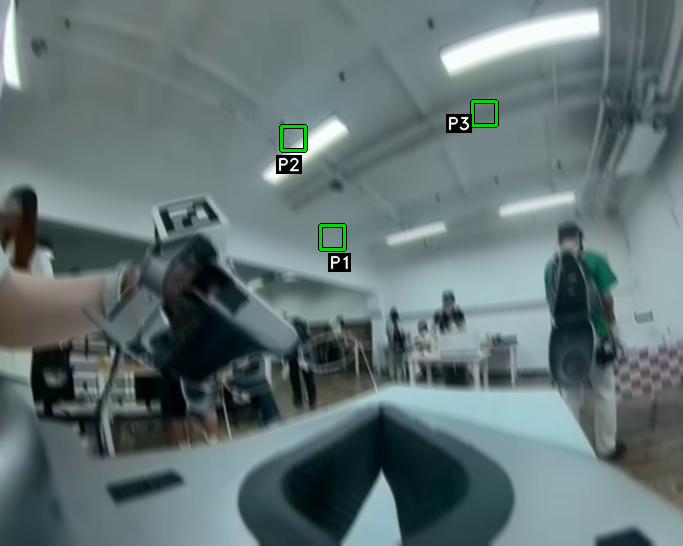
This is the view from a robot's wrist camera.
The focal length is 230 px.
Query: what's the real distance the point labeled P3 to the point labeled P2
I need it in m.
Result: 2.52 meters
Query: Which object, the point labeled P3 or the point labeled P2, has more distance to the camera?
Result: The point labeled P2
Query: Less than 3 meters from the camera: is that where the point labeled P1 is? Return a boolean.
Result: False
